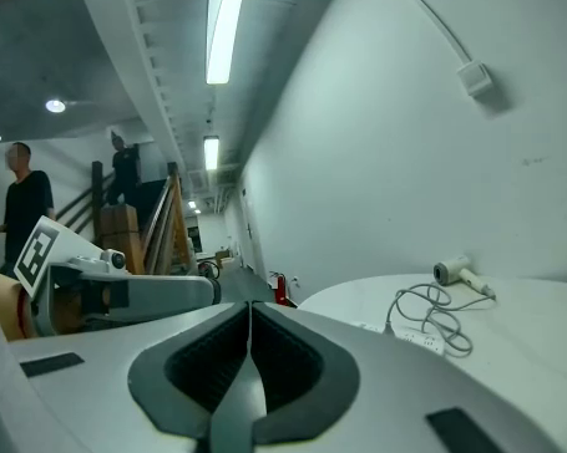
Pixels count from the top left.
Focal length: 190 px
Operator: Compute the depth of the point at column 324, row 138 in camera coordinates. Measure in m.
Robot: 1.13 meters.
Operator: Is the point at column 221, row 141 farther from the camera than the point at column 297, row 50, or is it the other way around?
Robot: The point at column 221, row 141.
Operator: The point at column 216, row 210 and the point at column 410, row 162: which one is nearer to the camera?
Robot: The point at column 410, row 162.
